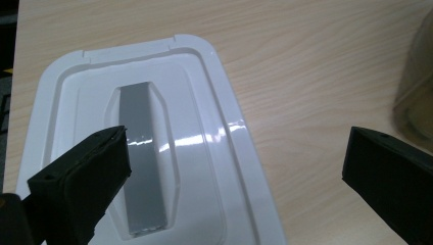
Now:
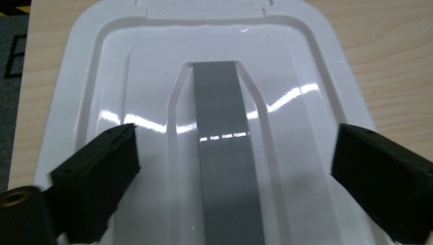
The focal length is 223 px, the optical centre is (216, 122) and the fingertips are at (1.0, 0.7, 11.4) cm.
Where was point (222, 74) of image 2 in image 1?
[139, 91]
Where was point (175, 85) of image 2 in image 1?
[108, 104]
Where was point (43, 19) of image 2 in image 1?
[22, 75]
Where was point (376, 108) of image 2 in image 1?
[249, 98]
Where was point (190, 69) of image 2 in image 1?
[119, 91]
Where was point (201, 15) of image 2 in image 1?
[127, 56]
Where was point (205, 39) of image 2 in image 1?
[130, 70]
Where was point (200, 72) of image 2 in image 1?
[125, 93]
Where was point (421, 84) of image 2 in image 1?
[282, 76]
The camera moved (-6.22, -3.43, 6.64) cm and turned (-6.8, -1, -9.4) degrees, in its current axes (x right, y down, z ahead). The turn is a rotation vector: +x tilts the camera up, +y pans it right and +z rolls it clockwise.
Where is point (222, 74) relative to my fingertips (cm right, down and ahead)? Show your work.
Same point in image 1: (139, 91)
Lens distortion: small
With the camera's turn undone = (139, 91) rotated by (6.8, 1, 9.4) degrees = (150, 52)
Shift in x = 150 - 222 = -72 px
Pixels from centre = 150 - 216 = -66 px
Depth = (focal length * move right - pixels from centre * move ahead) / shift = (223 * (-6.22) - (-66) * 6.64) / (-72) = (-1387.06 - (-438.24)) / (-72) = -948.82 / (-72) = 13.2 cm
Right of the camera = (x - centre x) * depth / focal length = (222 - 216) * 13.2 / 223 = 0.4 cm
Down from the camera = (y - centre y) * depth / focal length = (74 - 122) * 13.2 / 223 = -2.8 cm
From the fingertips = (right, down, depth) - fingertips = (0.4, -2.8, 13.2) - (1.0, 0.7, 11.4) = (-0.6, -3.5, 1.8) cm
Would closing now pinch that exact spot? no
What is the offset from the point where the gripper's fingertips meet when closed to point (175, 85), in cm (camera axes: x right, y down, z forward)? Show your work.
Same point in image 1: (108, 104)
Lens distortion: small
With the camera's turn undone = (108, 104) rotated by (6.8, 1, 9.4) degrees = (117, 60)
Shift in x = 117 - 175 = -58 px
Pixels from centre = 117 - 216 = -99 px
Depth = (focal length * move right - pixels from centre * move ahead) / shift = (223 * (-6.22) - (-99) * 6.64) / (-58) = (-1387.06 - (-657.36)) / (-58) = -729.7 / (-58) = 12.6 cm
Right of the camera = (x - centre x) * depth / focal length = (175 - 216) * 12.6 / 223 = -2.3 cm
Down from the camera = (y - centre y) * depth / focal length = (85 - 122) * 12.6 / 223 = -2.1 cm
From the fingertips = (right, down, depth) - fingertips = (-2.3, -2.1, 12.6) - (1.0, 0.7, 11.4) = (-3.3, -2.8, 1.2) cm
Would closing now pinch that exact spot? no
